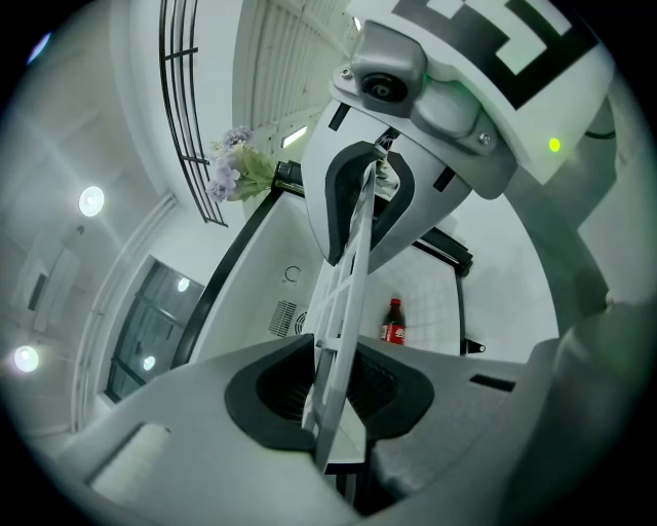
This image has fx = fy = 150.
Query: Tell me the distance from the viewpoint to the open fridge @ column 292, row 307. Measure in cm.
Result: 38.9cm
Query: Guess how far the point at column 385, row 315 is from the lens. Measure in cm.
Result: 43.2cm
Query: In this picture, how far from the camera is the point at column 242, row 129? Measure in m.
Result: 0.208m
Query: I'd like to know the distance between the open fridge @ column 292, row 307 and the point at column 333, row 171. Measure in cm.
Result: 36.3cm
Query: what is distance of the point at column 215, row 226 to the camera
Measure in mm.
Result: 2997mm
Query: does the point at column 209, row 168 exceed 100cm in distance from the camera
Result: yes
